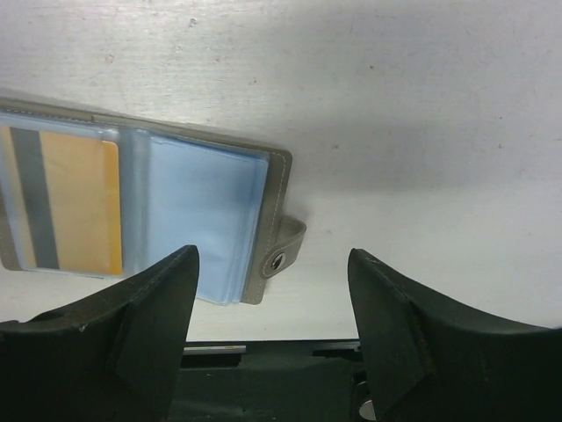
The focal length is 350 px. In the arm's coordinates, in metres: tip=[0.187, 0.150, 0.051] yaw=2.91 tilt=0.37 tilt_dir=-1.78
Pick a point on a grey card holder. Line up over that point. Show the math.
Grey card holder: pixel (277, 233)
Going straight down, the gripper lands at: (273, 205)
Error right in the picture: about 0.002 m
Error up in the picture: about -0.019 m
Picture right, in the arm's axes = (cos(yaw), sin(yaw)) = (cos(2.91), sin(2.91)) = (-0.973, 0.230)
Picture up, in the arm's axes = (-sin(yaw), cos(yaw)) = (-0.230, -0.973)
Move = error right * picture right + error up * picture up = 0.002 * (-0.973, 0.230) + (-0.019) * (-0.230, -0.973) = (0.002, 0.019) m
Goal = tip + move = (0.187, 0.150) + (0.002, 0.019) = (0.189, 0.169) m
Distance to move = sqrt(0.002^2 + 0.019^2) = 0.019 m
Lined up before moving (within 0.02 m)? 0.019 < 0.02, so yes
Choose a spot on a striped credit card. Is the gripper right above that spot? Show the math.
Striped credit card: pixel (61, 184)
Going straight down, the gripper lands at: (273, 205)
Error right in the picture: about -0.112 m
Error up in the picture: about 0.012 m
Picture right, in the arm's axes = (cos(yaw), sin(yaw)) = (cos(2.91), sin(2.91)) = (-0.973, 0.230)
Picture up, in the arm's axes = (-sin(yaw), cos(yaw)) = (-0.230, -0.973)
Move = error right * picture right + error up * picture up = -0.112 * (-0.973, 0.230) + 0.012 * (-0.230, -0.973) = (0.106, -0.037) m
Goal = tip + move = (0.187, 0.150) + (0.106, -0.037) = (0.293, 0.113) m
Distance to move = sqrt(0.106^2 + (-0.037)^2) = 0.112 m
Lined up (within 0.02 m)? 0.112 >= 0.02, so no
